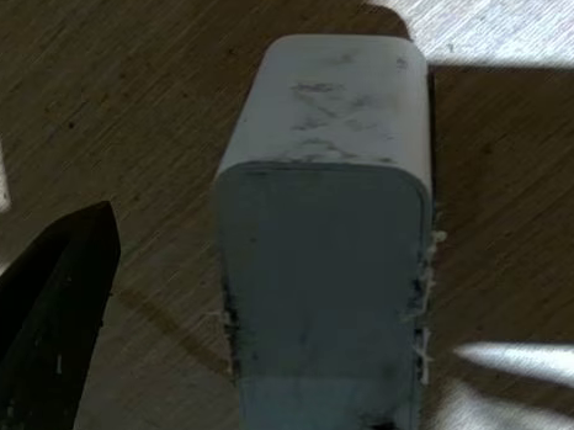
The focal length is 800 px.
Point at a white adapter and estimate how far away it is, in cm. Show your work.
Location: (327, 165)
Edge pixels: (218, 248), (431, 248)
Size in pixels = 431 - 218 = 213 px
Real size: about 2.8 cm
Depth = focal length * real size / size in pixels = 800 * 2.8 / 213 = 10.5 cm
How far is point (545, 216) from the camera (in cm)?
16.6
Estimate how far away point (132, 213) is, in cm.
17.3
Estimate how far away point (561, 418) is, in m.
0.18
